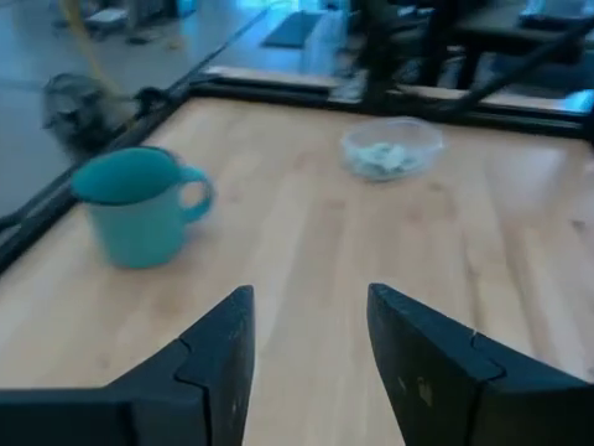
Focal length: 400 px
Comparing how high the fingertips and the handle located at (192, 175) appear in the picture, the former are lower.
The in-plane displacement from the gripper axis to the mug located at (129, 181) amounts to 17.5 centimetres left and 5.3 centimetres down.
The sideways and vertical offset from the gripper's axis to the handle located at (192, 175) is 9.9 centimetres left and 4.3 centimetres down.
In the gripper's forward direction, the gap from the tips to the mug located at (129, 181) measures 35.2 centimetres.
